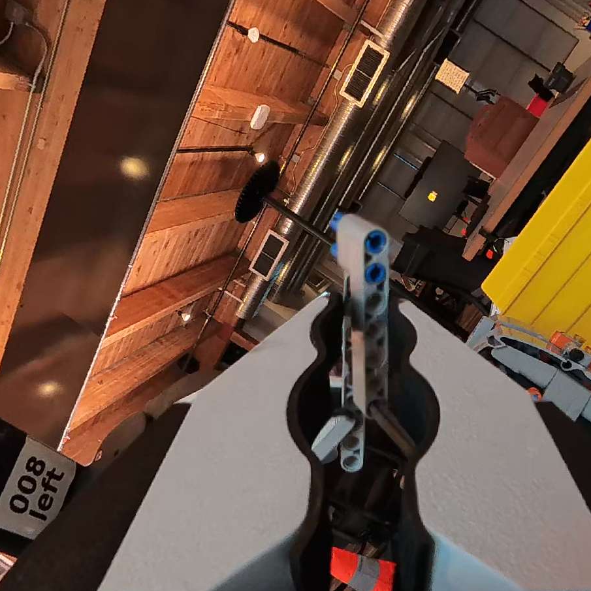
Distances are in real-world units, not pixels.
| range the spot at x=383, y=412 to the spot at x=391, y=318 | 3.9cm |
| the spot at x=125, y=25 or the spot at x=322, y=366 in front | the spot at x=322, y=366 |
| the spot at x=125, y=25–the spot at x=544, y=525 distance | 339.4cm |
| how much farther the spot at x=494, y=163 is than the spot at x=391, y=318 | 259.1cm |
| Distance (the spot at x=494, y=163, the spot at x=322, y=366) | 290.2cm |
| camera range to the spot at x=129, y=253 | 350.2cm |
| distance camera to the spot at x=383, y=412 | 14.7cm |
